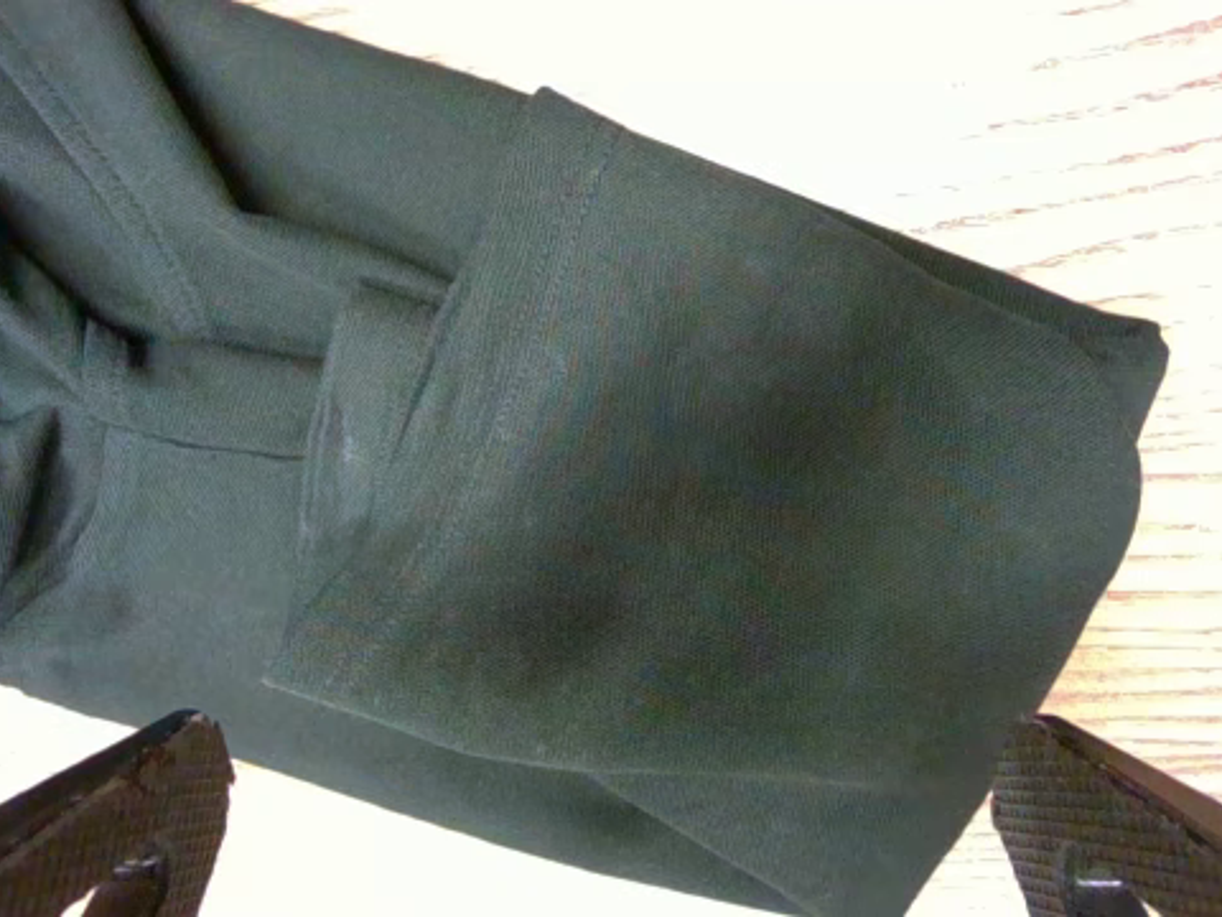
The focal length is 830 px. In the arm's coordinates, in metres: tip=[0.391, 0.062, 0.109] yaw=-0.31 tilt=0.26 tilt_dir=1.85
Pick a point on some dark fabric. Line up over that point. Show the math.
Dark fabric: pixel (390, 424)
Going straight down, the gripper lands at: (675, 519)
Error right in the picture ≈ -0.066 m
Error up in the picture ≈ 0.020 m
Picture right, in the arm's axes = (cos(yaw), sin(yaw)) = (cos(-0.31), sin(-0.31)) = (0.952, -0.305)
Picture up, in the arm's axes = (-sin(yaw), cos(yaw)) = (0.305, 0.952)
Move = error right × picture right + error up × picture up = -0.066 × (0.952, -0.305) + 0.020 × (0.305, 0.952) = (-0.057, 0.039) m
Target = tip + move = (0.391, 0.062) + (-0.057, 0.039) = (0.334, 0.101) m
Length of the move = √((-0.057)² + 0.039²) = 0.069 m
Already lined up (within 0.02 m)? 0.069 ≥ 0.02, so no
